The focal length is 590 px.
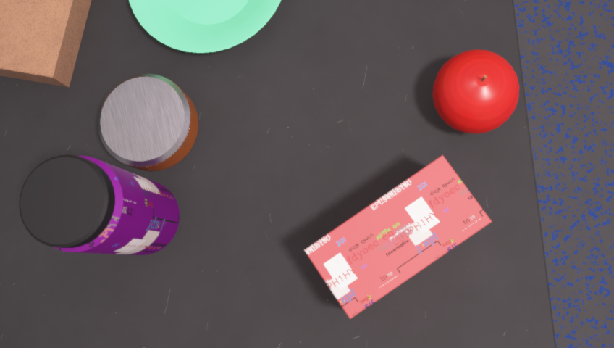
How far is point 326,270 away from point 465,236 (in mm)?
107

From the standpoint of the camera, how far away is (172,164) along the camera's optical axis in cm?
54.3

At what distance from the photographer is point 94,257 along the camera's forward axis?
0.545 meters

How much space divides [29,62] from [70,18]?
2.20 inches

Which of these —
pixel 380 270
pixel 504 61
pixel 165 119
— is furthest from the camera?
pixel 165 119

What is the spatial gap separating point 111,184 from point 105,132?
136mm

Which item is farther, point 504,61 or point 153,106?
point 153,106

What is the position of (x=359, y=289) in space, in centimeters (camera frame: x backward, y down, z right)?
(-44.7, 8.7, 4.0)

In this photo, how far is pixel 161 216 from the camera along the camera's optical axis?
49.0 centimetres

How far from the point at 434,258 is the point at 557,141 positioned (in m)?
1.098

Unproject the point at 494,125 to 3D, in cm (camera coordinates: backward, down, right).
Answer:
(-48.7, -4.0, 15.5)

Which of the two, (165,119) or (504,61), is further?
(165,119)

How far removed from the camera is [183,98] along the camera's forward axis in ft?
1.721

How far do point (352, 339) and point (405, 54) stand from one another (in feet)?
0.856

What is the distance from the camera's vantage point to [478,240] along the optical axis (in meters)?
0.514

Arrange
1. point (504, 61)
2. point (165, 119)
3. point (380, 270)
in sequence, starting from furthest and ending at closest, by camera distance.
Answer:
point (165, 119) > point (504, 61) > point (380, 270)

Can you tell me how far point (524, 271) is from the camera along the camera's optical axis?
506 millimetres

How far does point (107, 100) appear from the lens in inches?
20.84

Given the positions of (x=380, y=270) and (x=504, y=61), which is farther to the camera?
(x=504, y=61)

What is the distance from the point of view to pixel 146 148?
1.702 ft

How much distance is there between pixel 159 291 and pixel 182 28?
24.5 cm

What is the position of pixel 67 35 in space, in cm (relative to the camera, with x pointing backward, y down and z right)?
(-55.4, -12.9, -22.4)

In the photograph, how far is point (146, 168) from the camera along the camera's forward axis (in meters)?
0.532
